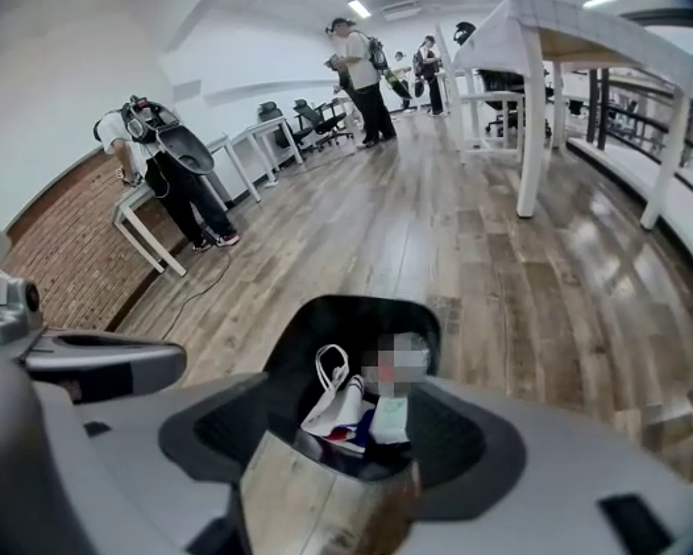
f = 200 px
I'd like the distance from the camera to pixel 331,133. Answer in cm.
345.0 centimetres, roughly.
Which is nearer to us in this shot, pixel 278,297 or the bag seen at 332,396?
The bag seen at 332,396 sits closer.
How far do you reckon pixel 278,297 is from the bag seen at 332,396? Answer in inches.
They're about 21.6 inches apart.
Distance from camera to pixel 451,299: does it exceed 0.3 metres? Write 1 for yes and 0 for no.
1
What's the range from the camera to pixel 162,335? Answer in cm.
89.5 centimetres, roughly.
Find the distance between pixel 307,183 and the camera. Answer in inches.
It's 72.5 inches away.
